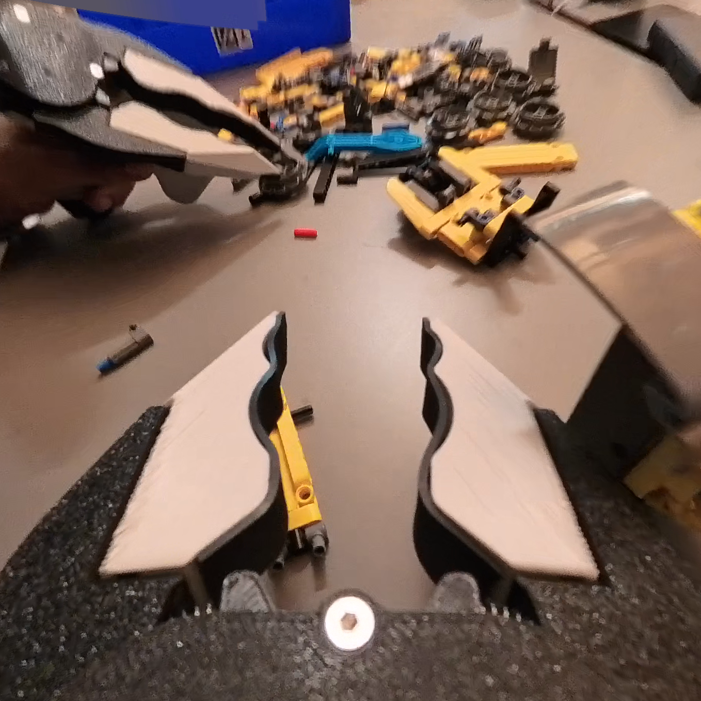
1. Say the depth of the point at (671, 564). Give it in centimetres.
6.1 cm
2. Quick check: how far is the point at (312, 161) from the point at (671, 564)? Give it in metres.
0.344 m
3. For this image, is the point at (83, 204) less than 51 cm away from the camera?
yes
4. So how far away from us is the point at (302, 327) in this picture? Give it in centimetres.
23.9 cm
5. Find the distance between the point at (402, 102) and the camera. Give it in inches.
15.1 in
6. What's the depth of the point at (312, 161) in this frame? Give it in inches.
13.4 in
